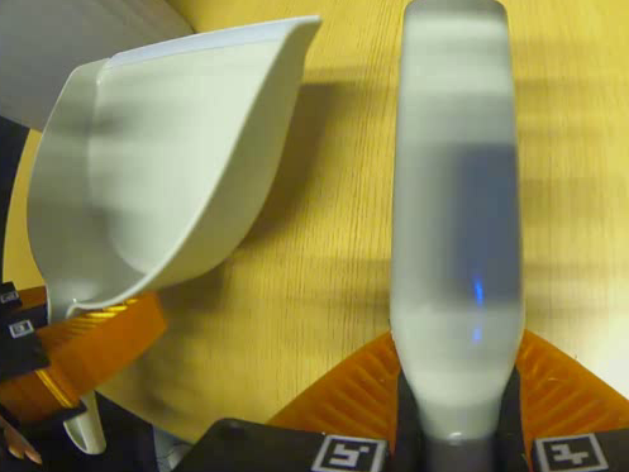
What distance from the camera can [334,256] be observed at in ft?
0.834

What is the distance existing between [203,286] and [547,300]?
236 millimetres

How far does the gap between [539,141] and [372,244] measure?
0.124 m

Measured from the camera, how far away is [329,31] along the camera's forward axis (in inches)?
11.43

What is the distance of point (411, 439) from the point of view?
8.4 cm

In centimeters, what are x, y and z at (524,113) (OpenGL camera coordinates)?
(12.4, 8.4, -20.9)

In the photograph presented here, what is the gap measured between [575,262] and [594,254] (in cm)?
1.2

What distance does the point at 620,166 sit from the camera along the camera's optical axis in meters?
0.178

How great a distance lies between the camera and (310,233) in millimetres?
264

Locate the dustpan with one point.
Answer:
(168,153)

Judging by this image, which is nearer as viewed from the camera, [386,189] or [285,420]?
[285,420]

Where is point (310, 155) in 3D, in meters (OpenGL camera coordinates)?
(-0.004, 0.062, -0.274)

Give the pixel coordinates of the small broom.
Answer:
(457, 192)

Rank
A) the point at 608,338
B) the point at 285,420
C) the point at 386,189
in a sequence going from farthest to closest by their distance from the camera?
the point at 386,189 > the point at 608,338 > the point at 285,420

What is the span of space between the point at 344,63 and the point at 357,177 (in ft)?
0.342

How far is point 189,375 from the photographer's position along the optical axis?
0.985 feet

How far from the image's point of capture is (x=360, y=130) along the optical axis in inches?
10.24

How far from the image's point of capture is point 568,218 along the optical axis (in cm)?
19.1

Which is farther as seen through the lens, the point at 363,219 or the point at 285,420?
the point at 363,219
